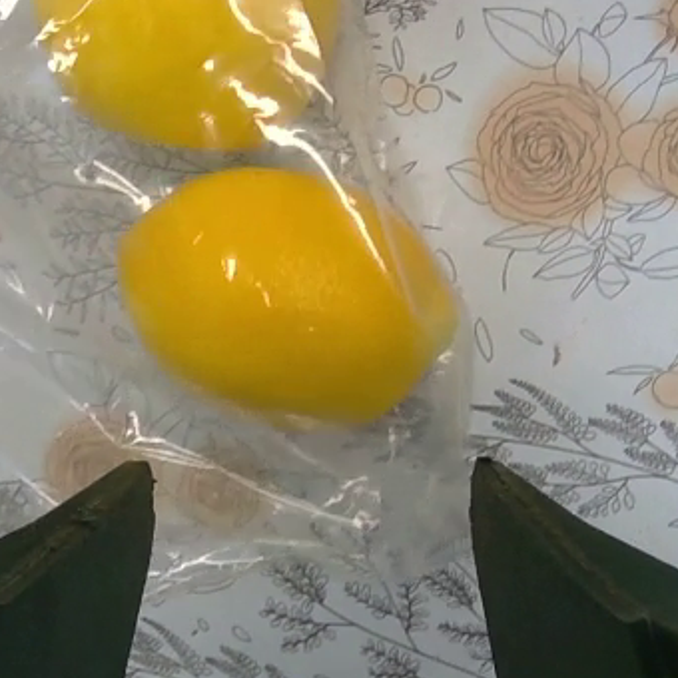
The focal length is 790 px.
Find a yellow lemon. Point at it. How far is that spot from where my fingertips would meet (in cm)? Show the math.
Where the fingertips would meet: at (310, 480), depth: about 14.9 cm
Yellow lemon: at (186, 2), depth: about 17.8 cm
Ahead = object depth - fingertip depth = 17.8 - 14.9 = 2.9 cm
Right of the fingertips: about -2.9 cm
Down from the fingertips: about -10.5 cm
Distance = sqrt(ahead^2 + right^2 + down^2) = sqrt(2.9^2 + (-2.9)^2 + (-10.5)^2) = 11.3 cm
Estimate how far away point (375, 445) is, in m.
0.241
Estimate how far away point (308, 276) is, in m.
0.190
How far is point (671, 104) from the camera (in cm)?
21.8
